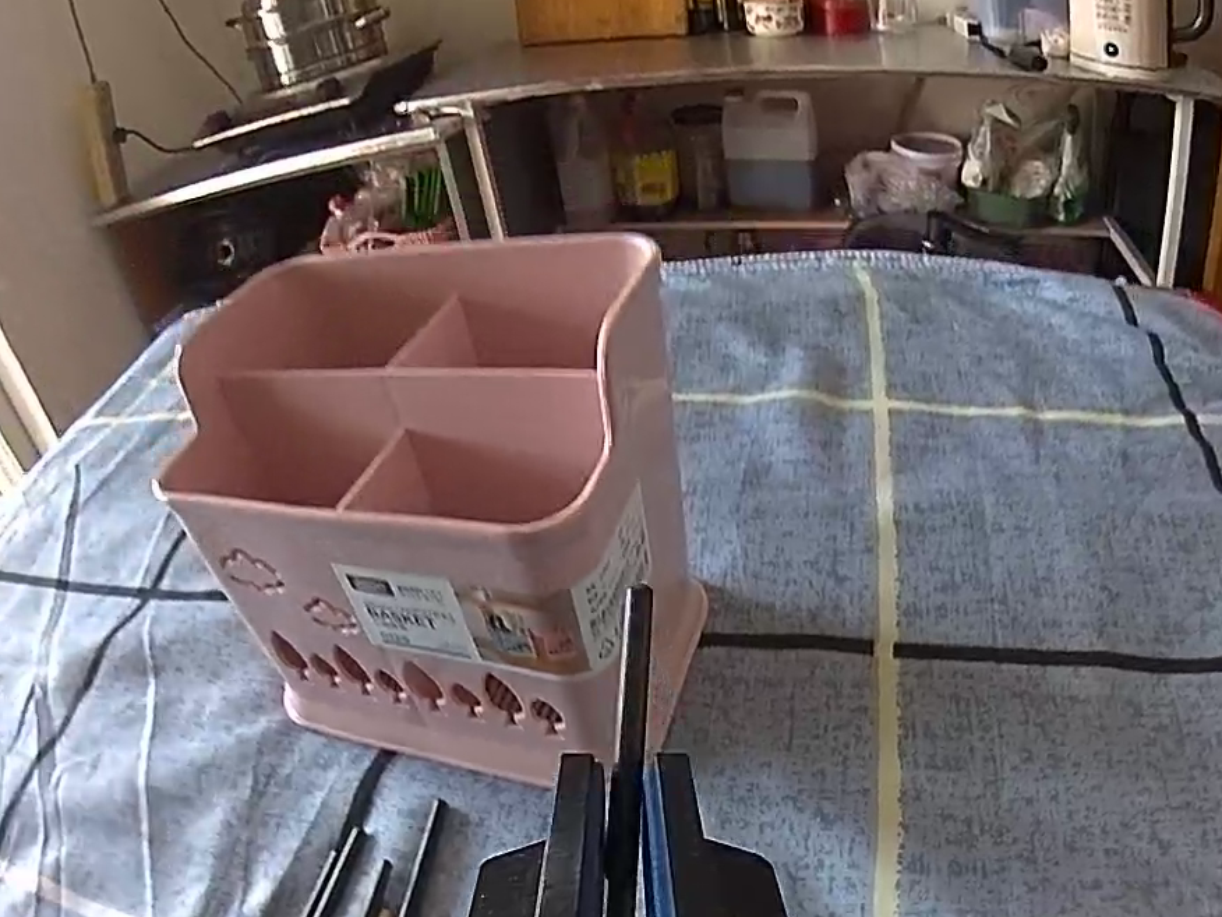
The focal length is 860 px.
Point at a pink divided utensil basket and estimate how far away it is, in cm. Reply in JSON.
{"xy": [428, 478], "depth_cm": 25.9}
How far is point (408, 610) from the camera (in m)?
0.23
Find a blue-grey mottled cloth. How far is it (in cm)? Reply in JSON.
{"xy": [1104, 729], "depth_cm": 24.4}
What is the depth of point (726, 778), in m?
0.26
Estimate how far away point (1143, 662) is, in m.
0.26
